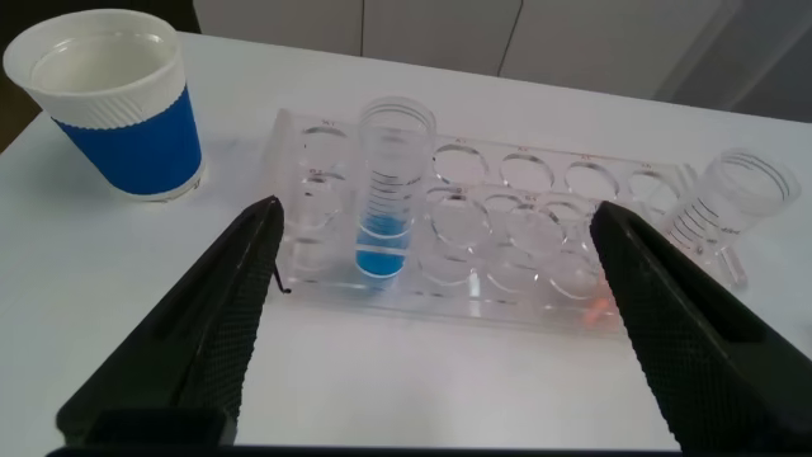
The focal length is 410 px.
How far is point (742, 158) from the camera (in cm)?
16.4
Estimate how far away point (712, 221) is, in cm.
18.0
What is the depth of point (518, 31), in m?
1.053
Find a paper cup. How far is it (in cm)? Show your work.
Location: (94, 62)
Edge pixels: (74, 141), (178, 41)
Apparent size = √((178 - 74)² + (141 - 41)²) = 144 px
Real size ≈ 7.7 cm
Depth = focal length · real size / apparent size = 410 · 7.7 / 144 = 21.9 cm
